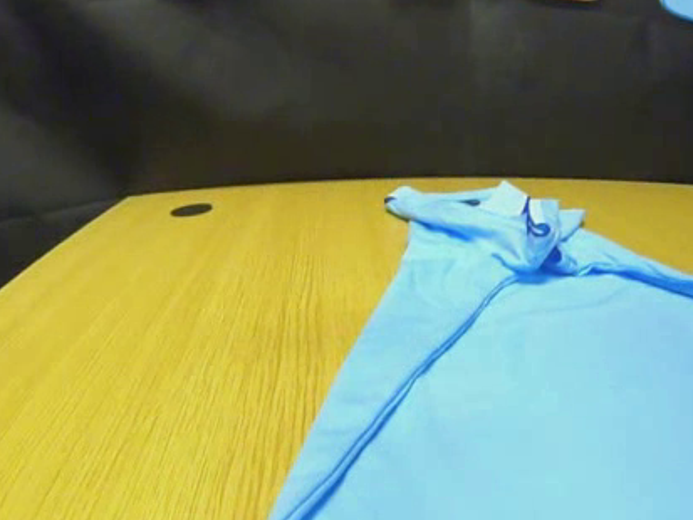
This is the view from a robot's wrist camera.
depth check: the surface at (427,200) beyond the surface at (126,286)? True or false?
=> True
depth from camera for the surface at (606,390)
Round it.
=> About 0.25 m
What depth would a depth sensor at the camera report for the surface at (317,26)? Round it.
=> About 0.66 m
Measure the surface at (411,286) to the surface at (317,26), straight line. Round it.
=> About 0.48 m
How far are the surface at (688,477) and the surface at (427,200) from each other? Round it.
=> About 0.44 m
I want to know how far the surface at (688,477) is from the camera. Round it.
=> About 0.18 m
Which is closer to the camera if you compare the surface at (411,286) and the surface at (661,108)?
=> The surface at (411,286)
